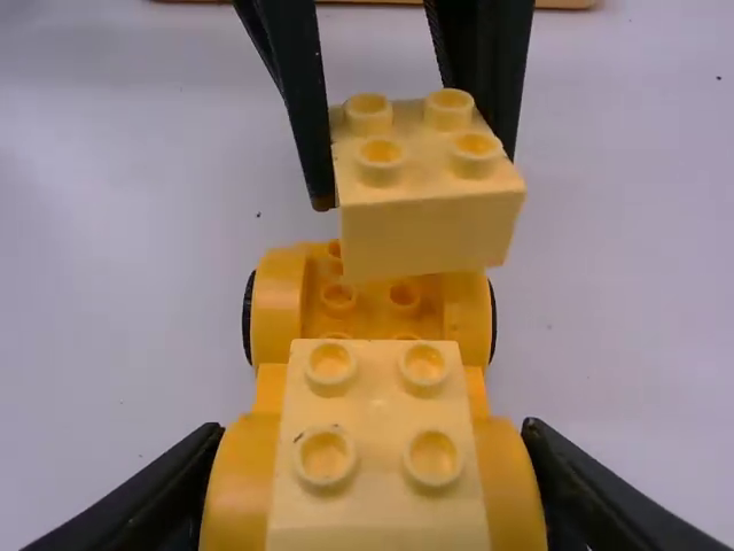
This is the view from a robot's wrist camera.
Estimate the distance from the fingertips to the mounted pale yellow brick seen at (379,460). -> 27 millimeters
